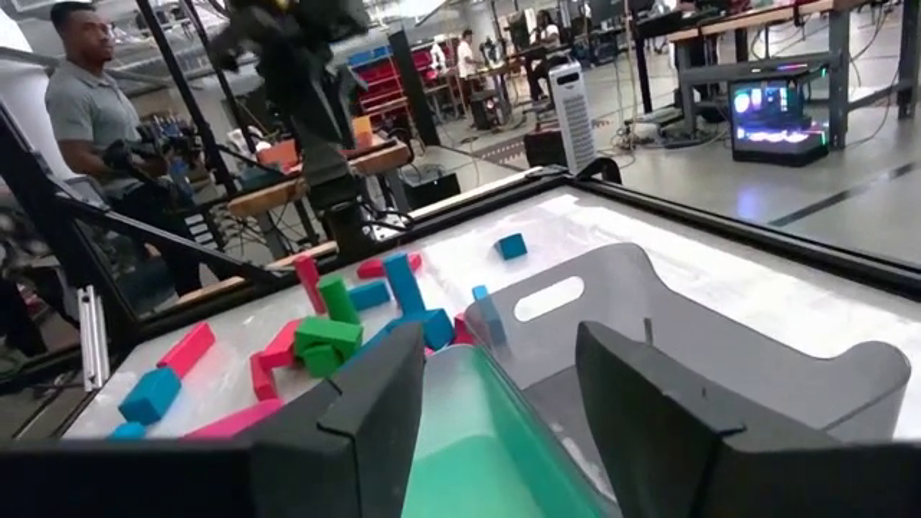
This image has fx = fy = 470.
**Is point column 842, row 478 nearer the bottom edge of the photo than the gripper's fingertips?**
yes

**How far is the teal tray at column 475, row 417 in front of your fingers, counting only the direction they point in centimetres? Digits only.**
16.3

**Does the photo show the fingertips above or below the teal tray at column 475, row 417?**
above

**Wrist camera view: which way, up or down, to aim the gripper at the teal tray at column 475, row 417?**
down

